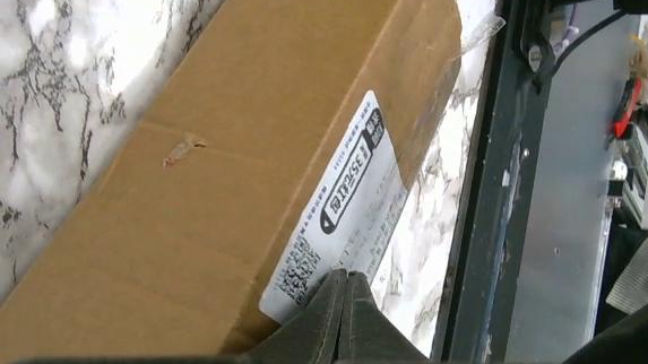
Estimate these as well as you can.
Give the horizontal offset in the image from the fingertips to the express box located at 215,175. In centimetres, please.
Left: 3.7 cm.

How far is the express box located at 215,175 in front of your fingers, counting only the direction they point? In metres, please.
Around 0.012 m.

